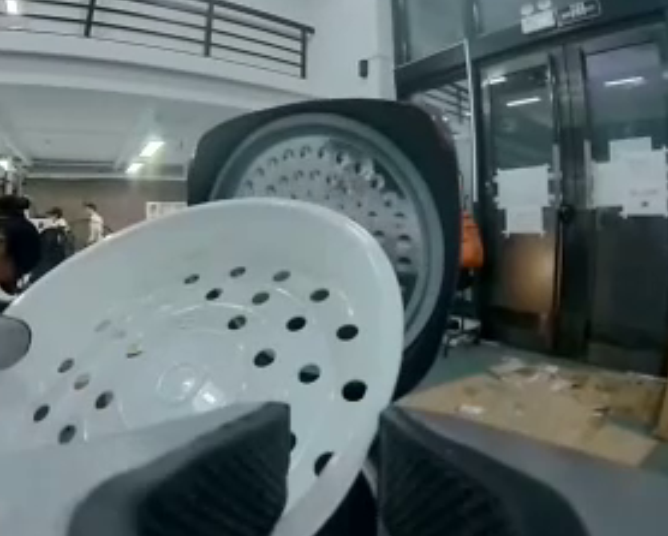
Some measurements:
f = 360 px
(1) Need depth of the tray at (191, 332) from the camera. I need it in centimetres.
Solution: 17.1 cm
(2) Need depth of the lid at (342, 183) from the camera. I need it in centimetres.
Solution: 28.6 cm
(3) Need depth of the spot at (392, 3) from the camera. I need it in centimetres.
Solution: 336.2 cm
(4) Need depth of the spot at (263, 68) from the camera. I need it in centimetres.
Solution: 355.3 cm
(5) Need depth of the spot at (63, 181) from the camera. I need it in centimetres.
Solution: 616.5 cm
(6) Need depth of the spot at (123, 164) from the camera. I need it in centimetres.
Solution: 635.2 cm
